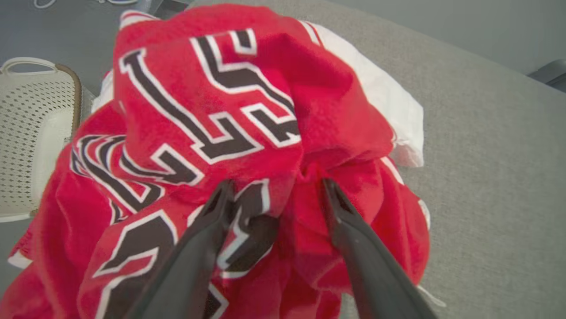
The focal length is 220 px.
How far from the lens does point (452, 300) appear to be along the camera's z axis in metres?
0.15

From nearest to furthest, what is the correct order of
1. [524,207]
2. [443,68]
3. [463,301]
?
[463,301] < [524,207] < [443,68]

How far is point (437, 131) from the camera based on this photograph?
0.19 m

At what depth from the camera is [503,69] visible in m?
0.22

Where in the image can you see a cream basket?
(31, 132)

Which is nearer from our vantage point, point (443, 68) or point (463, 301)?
point (463, 301)

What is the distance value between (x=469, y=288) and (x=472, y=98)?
17.0 centimetres

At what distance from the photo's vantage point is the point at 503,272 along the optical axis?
0.16 meters

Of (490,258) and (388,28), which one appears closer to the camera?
(490,258)

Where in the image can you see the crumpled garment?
[212,110]

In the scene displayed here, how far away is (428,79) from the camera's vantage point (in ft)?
0.67

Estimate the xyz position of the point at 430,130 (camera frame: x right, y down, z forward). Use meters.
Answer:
(0.127, -0.033, 0.185)

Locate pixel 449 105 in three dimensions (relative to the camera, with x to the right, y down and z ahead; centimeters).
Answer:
(15.4, -5.8, 19.6)

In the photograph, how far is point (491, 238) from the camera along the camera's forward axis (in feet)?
0.54

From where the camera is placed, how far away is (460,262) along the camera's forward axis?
159 millimetres

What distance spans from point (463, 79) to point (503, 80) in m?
0.05

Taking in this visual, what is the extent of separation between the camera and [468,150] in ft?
0.60

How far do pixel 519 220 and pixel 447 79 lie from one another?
0.14 meters

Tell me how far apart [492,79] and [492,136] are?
2.85 inches
